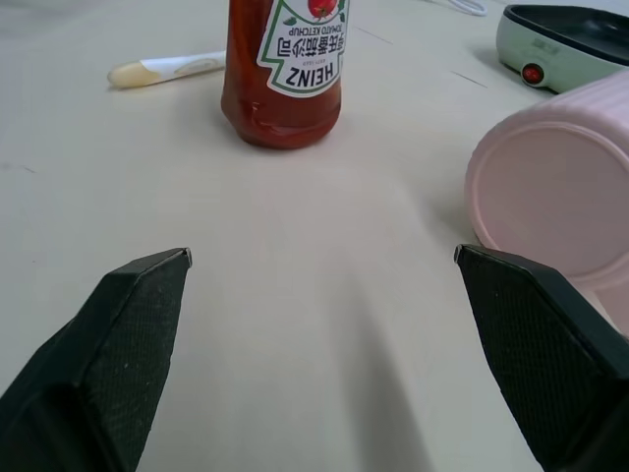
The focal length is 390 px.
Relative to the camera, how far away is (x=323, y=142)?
24.3cm

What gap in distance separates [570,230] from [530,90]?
266mm

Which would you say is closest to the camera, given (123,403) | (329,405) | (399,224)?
(123,403)

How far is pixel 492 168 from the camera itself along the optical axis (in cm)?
16.9

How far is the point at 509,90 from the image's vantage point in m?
0.356

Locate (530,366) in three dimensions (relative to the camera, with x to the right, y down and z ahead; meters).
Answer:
(0.040, 0.024, 0.070)

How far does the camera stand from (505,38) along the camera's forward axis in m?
0.379

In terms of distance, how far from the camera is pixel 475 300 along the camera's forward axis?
92 millimetres

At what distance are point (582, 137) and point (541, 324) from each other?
0.108 meters

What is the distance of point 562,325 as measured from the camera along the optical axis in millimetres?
63

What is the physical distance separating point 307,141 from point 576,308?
7.16 inches

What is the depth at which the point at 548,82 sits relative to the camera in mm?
360

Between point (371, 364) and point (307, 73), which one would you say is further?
point (307, 73)

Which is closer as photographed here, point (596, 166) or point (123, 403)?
point (123, 403)

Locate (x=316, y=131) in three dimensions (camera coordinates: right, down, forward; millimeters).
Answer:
(5, -61, 226)

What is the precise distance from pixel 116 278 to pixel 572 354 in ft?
0.259

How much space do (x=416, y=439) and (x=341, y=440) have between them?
0.077ft

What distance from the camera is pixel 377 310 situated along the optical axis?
15.5 cm

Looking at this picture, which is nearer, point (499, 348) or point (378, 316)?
point (499, 348)

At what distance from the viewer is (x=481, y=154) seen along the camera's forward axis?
171mm

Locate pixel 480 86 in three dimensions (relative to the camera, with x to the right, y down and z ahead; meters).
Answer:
(0.159, -0.139, 0.358)

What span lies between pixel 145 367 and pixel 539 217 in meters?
0.159

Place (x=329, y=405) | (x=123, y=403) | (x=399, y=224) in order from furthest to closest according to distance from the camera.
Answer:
(x=399, y=224) > (x=329, y=405) > (x=123, y=403)
